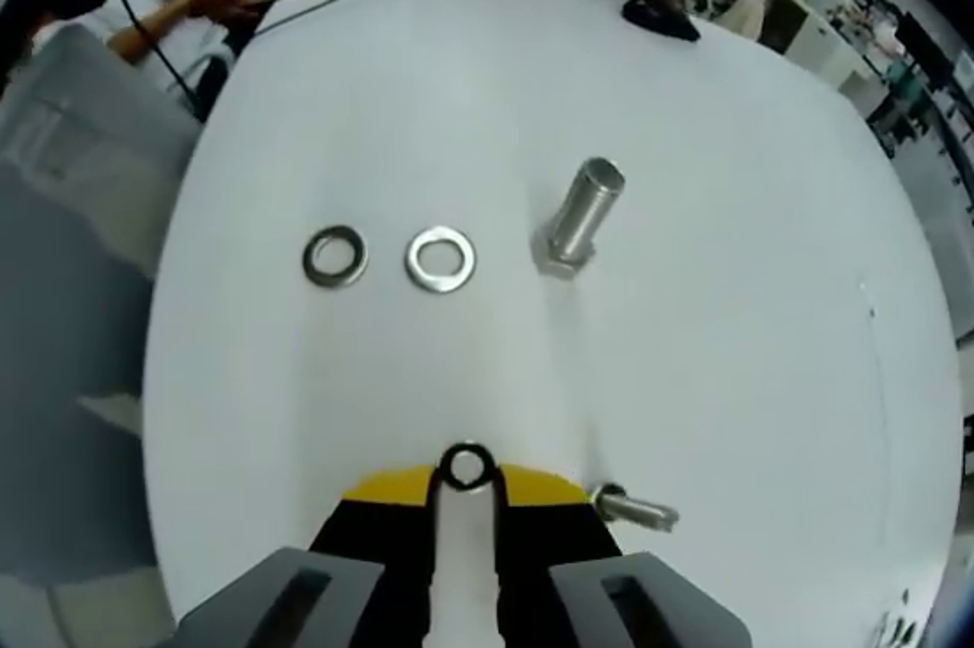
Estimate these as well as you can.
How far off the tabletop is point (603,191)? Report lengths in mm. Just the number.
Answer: 63
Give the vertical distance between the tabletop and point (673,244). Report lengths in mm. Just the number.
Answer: 0
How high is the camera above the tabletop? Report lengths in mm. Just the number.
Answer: 168
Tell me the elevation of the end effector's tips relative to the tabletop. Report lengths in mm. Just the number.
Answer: 29
